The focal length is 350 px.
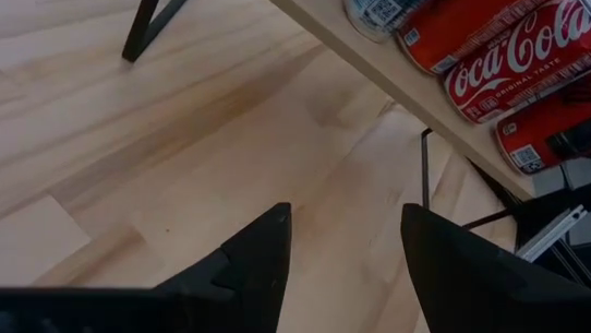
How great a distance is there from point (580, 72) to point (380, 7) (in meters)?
0.17

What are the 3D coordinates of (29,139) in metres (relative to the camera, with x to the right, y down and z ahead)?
(-0.184, -0.019, 0.253)

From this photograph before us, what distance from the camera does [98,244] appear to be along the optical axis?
24.9 cm

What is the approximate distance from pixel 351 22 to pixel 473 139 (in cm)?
16.0

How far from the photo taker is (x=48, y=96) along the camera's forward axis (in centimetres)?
27.2

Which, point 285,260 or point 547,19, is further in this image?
point 547,19

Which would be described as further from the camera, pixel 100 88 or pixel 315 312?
pixel 315 312

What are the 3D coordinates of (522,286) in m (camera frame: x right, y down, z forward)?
(0.038, 0.020, 0.057)

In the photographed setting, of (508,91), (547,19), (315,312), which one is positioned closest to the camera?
(547,19)

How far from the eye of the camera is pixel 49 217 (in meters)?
0.24

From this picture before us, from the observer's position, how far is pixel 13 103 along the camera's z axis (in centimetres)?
25.7

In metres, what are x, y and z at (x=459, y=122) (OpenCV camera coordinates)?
(0.154, -0.041, 0.322)

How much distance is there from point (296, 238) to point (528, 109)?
0.26 meters

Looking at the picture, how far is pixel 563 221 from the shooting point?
22.42 inches

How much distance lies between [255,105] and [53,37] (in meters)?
0.18

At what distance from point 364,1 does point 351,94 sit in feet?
0.80

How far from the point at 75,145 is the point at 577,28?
1.250 feet

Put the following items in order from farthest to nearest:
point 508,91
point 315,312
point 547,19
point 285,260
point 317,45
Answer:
point 317,45, point 315,312, point 508,91, point 547,19, point 285,260

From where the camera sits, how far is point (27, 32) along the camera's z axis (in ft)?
0.93

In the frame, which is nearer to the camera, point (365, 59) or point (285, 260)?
point (285, 260)

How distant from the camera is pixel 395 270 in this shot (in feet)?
1.32

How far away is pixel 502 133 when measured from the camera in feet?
1.12

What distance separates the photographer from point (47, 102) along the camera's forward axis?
270 millimetres
